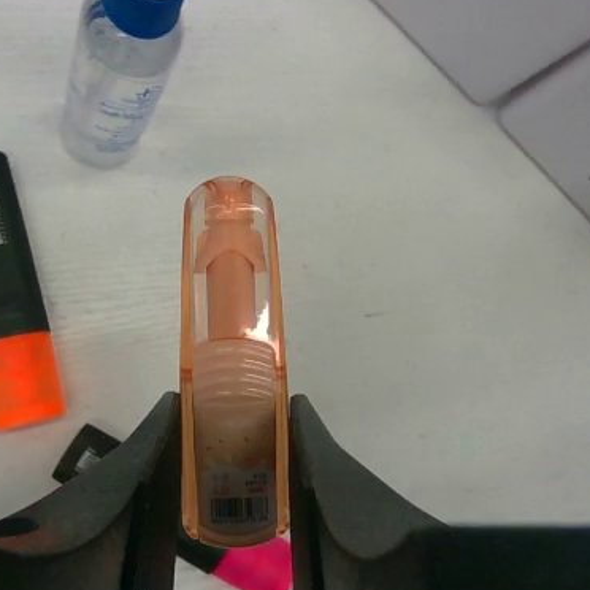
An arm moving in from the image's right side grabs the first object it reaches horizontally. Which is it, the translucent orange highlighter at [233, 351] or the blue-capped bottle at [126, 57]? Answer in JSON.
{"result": "the translucent orange highlighter"}
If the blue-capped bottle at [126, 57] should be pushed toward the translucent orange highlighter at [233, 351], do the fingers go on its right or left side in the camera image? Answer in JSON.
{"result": "left"}
